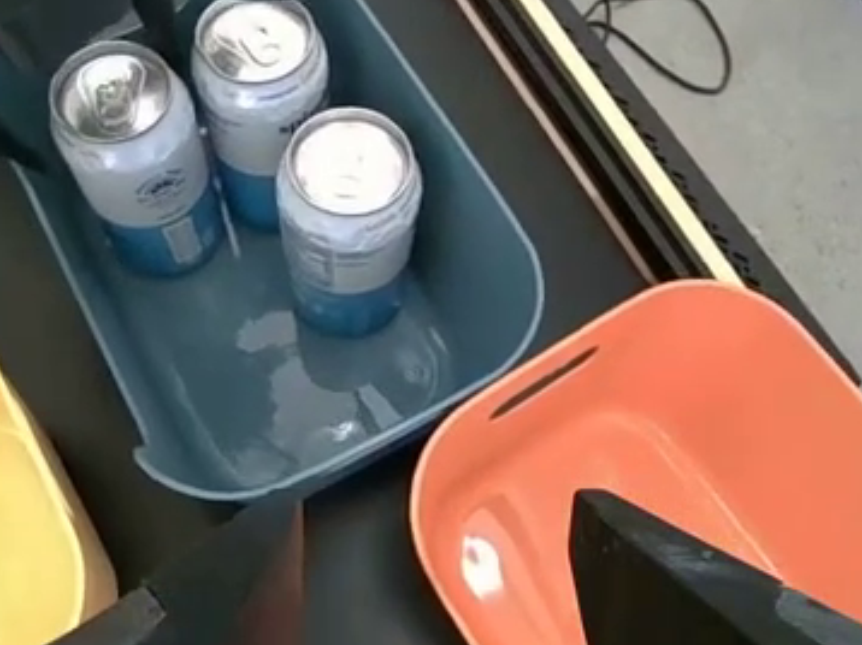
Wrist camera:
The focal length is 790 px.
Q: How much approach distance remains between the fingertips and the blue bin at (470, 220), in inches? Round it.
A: 11 in along the approach axis.
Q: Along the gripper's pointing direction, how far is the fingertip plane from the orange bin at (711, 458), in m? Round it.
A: Around 0.28 m to go.
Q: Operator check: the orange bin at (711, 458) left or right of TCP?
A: Right, no doubt.
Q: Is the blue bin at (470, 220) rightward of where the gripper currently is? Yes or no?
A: Yes
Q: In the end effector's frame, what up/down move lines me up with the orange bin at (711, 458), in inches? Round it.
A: The gripper should go 5 in down.
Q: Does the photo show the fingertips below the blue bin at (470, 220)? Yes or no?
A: Yes.
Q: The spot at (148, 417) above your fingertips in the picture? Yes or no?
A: Yes.
